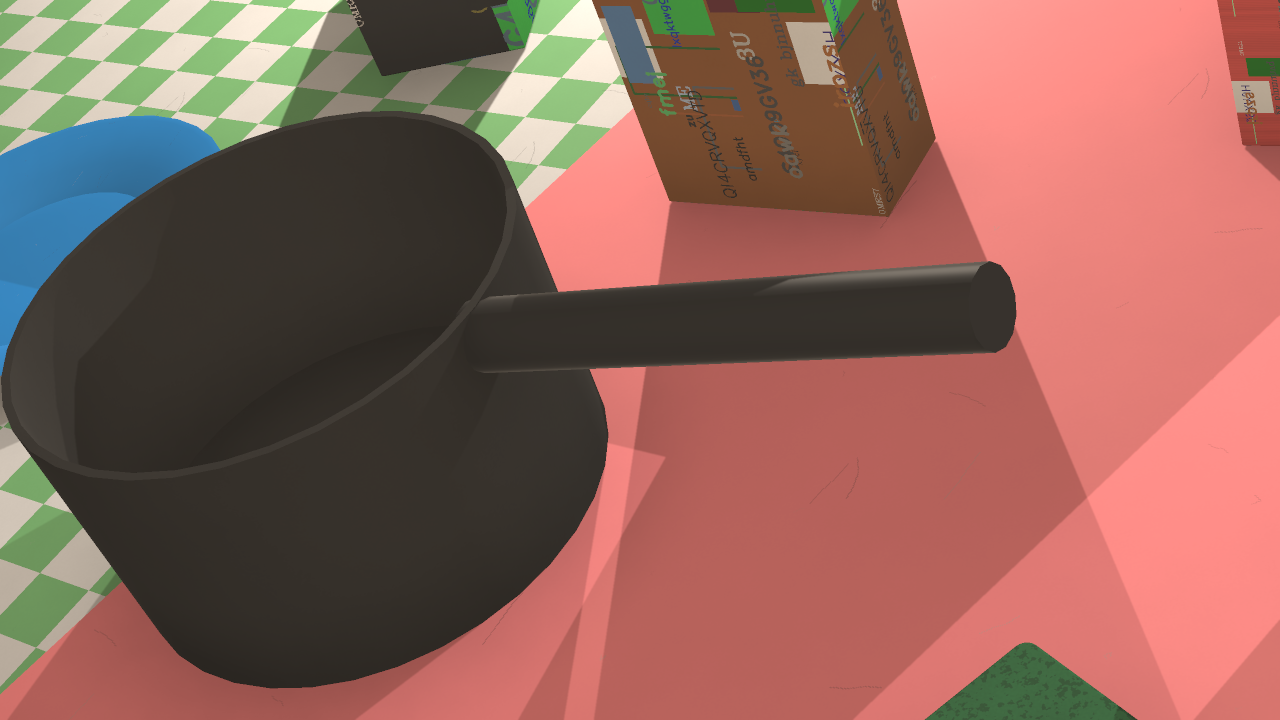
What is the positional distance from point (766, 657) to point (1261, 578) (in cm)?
13.7

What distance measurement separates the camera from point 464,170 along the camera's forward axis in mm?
715

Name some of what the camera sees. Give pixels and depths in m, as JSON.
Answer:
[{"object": "pot", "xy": [323, 317], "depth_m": 0.781}]

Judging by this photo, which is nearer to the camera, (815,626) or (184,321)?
(815,626)

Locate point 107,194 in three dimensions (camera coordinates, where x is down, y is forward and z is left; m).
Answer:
(-0.070, 0.930, 0.226)

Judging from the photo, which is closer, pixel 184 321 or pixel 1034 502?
pixel 1034 502

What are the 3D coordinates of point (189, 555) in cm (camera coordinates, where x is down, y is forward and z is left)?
(5.7, 63.5, 13.1)

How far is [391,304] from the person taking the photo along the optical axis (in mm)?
780

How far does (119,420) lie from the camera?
736mm

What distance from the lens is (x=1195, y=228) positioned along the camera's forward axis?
27.56 inches

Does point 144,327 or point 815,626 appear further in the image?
point 144,327

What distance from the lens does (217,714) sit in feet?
2.213

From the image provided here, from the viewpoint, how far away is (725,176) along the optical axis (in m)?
0.778

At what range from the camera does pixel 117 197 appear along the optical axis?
0.925 meters

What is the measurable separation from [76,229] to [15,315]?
2.11 inches

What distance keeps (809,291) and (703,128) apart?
8.97 inches

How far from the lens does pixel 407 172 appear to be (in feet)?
2.413

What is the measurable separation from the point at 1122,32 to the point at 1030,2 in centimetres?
4.6
